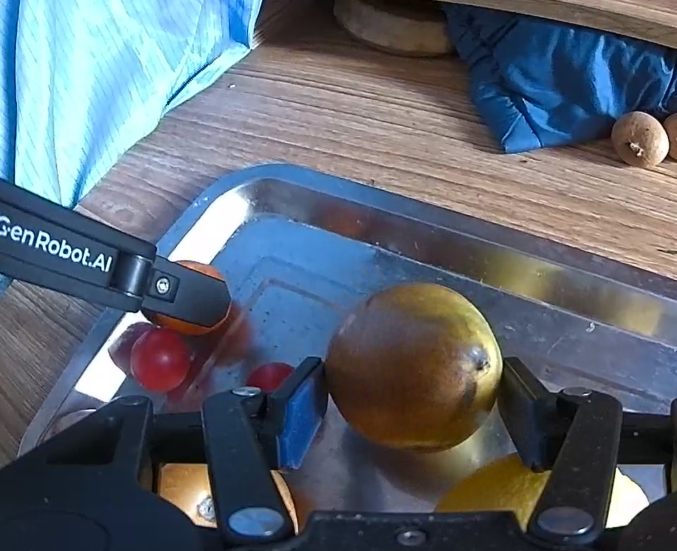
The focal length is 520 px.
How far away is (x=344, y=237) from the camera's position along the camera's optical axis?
0.23 m

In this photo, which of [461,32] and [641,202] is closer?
[641,202]

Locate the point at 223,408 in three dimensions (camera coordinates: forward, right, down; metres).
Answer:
(0.092, -0.021, 0.024)

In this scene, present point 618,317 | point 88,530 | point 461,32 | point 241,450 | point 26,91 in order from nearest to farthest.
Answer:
1. point 88,530
2. point 241,450
3. point 618,317
4. point 26,91
5. point 461,32

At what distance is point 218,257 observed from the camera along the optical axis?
245 mm

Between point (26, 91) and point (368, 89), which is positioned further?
point (368, 89)

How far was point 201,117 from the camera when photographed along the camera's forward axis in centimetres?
31.8

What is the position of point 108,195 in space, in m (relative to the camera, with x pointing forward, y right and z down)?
(0.294, -0.140, -0.046)

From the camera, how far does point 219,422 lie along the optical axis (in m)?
0.09

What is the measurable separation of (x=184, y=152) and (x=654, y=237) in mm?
257

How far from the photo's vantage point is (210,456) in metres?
0.08

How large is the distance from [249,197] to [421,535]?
21.3 cm

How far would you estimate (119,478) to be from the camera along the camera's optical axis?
0.216 ft

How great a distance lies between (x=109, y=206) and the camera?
288 millimetres

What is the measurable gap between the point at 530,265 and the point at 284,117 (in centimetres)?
17.4

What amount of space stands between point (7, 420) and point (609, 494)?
25.8 cm

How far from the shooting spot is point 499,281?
0.657 ft

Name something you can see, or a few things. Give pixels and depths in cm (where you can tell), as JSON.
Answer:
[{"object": "pear", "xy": [415, 367], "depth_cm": 11.3}, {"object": "yellow fruit", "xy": [501, 483], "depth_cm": 11.4}, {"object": "orange fruit", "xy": [180, 494]}]
